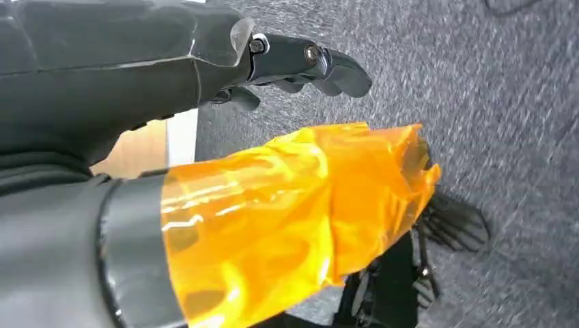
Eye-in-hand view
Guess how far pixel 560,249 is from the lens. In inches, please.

16.3

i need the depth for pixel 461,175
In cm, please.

47.8

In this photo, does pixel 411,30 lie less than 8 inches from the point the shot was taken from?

No.

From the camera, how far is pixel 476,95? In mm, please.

438

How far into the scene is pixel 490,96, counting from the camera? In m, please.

0.427

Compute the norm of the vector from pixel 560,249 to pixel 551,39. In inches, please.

11.3

